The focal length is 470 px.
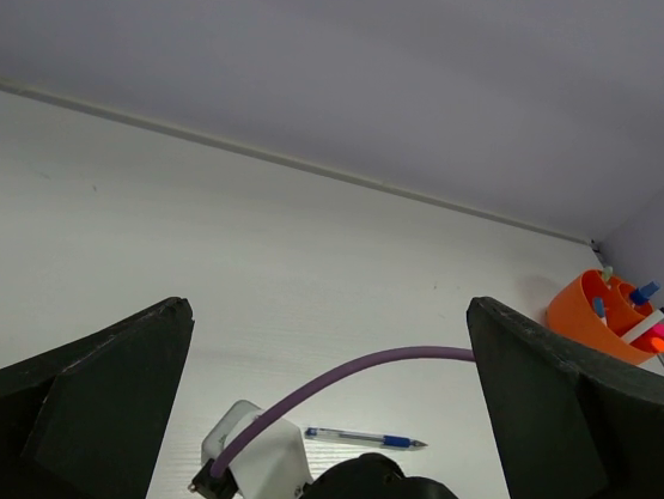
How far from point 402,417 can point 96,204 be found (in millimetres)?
418

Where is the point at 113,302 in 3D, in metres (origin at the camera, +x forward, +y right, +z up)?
(0.465, -0.215, -0.052)

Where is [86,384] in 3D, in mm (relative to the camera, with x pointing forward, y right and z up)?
(93, -48, -27)

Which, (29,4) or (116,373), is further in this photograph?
(29,4)

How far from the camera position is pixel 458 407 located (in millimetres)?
549

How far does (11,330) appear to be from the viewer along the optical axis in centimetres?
41.1

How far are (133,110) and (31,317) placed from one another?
0.355 metres

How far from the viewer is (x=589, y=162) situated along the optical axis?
2.742 ft

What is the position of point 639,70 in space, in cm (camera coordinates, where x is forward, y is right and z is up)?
(70.1, 47.4, 27.6)

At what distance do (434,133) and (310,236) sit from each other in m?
0.283

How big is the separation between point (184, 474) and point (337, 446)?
0.146 m

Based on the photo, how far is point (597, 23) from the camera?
2.104ft

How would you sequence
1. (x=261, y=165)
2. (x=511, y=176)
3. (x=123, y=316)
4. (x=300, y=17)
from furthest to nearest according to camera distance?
1. (x=511, y=176)
2. (x=261, y=165)
3. (x=300, y=17)
4. (x=123, y=316)

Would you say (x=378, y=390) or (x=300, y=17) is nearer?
(x=378, y=390)

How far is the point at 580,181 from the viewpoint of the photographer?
868mm

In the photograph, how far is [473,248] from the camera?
77.9cm

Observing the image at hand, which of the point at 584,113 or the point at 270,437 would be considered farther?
the point at 584,113

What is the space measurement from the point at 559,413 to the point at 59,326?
1.482 feet

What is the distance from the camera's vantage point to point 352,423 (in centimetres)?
48.1

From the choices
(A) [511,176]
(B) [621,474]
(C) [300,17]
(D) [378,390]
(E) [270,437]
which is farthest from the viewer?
(A) [511,176]

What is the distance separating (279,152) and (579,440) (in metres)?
0.704

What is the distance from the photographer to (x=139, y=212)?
551mm

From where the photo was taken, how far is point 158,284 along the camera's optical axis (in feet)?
1.635
